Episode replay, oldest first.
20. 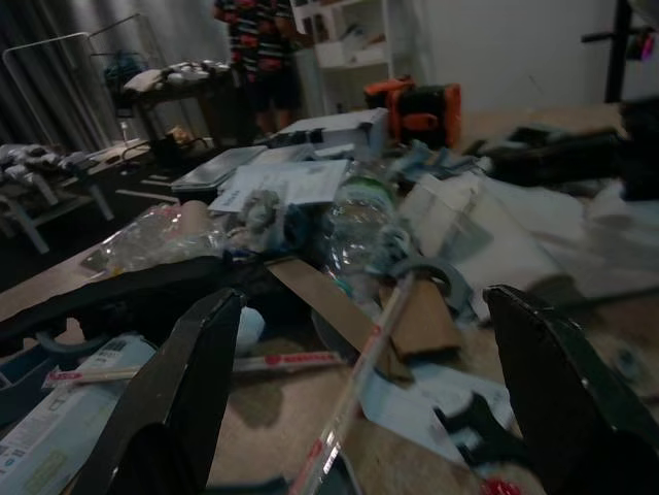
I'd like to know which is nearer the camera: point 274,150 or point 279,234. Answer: Point 279,234.
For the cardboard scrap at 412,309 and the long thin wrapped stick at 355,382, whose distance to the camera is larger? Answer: The cardboard scrap.
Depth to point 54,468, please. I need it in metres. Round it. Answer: Around 0.24 m.
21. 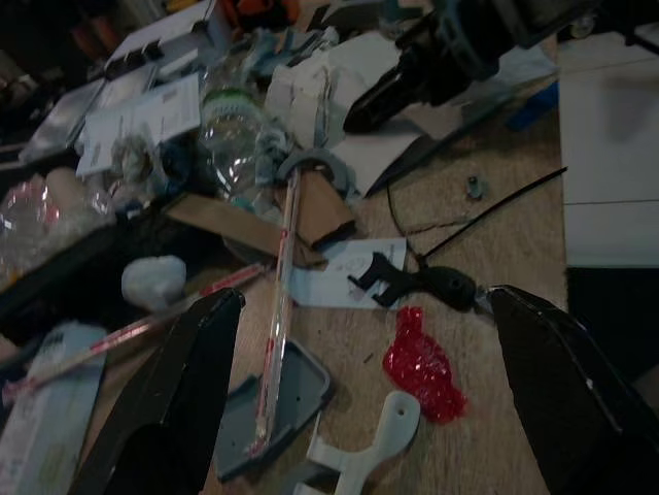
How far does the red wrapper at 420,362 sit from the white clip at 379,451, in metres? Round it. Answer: Around 0.05 m.
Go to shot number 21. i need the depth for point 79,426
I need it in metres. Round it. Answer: Around 0.28 m.
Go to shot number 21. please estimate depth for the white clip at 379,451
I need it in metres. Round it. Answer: Around 0.20 m.
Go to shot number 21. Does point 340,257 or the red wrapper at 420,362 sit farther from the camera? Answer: Point 340,257.
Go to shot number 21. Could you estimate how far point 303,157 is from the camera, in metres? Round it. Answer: Around 0.35 m.
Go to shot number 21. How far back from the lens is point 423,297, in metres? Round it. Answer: Around 0.25 m.
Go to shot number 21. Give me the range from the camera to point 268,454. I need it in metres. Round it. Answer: Around 0.22 m.
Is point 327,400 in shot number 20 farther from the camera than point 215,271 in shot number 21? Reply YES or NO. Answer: NO.
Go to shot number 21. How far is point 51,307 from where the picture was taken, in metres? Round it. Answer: Around 0.32 m.
